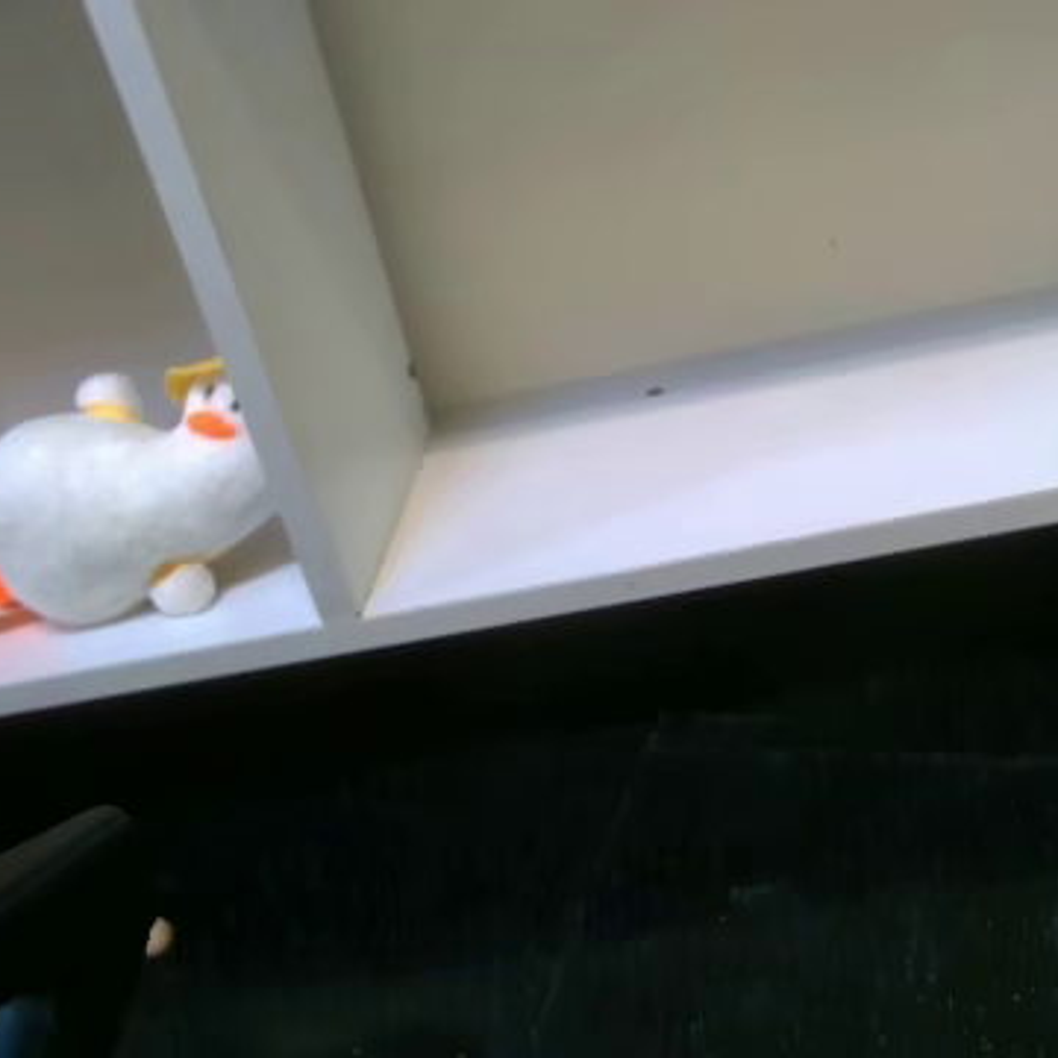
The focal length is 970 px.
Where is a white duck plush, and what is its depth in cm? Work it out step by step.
Position in the image: (119, 501)
Opposite edges: (40, 420), (78, 625)
Size in the image = sqrt((78 - 40)**2 + (625 - 420)**2) = 208 px
Actual size ~ 7.5 cm
Distance from the camera = focal length * actual size / size in the image = 970 * 7.5 / 208 = 35.0 cm
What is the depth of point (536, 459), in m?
0.413
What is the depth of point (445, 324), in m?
0.467
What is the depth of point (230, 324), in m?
0.273
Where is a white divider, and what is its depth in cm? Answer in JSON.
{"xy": [216, 63], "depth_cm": 28.7}
